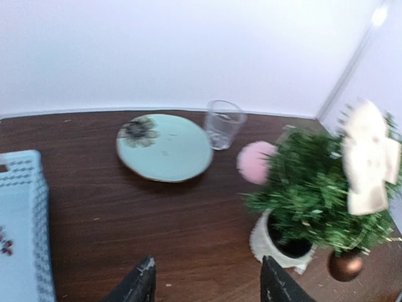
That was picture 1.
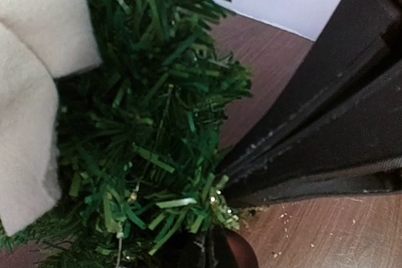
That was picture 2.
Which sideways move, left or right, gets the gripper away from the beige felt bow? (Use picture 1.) left
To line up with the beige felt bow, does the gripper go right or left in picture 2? left
